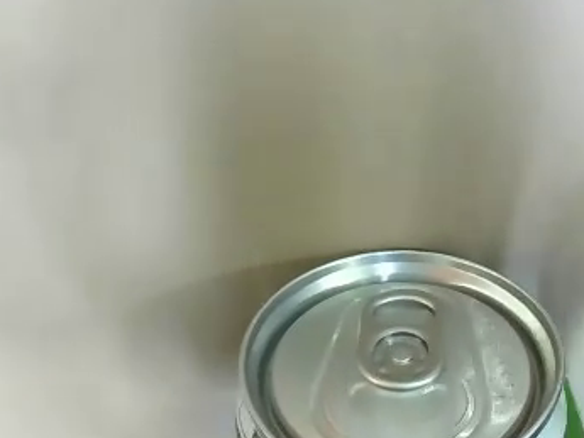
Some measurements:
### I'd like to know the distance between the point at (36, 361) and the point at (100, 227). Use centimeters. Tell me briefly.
Just about 4.7 centimeters.

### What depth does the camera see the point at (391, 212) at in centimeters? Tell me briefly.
It's about 11.4 centimeters away.

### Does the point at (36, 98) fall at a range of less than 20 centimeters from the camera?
yes

